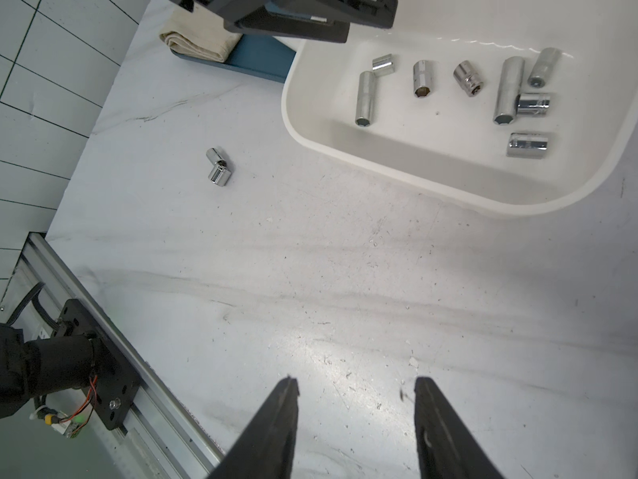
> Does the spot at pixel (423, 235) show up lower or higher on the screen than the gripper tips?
higher
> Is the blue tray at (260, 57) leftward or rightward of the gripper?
left
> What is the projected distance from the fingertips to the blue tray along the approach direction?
around 351 mm
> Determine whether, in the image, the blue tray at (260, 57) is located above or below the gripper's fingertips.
above
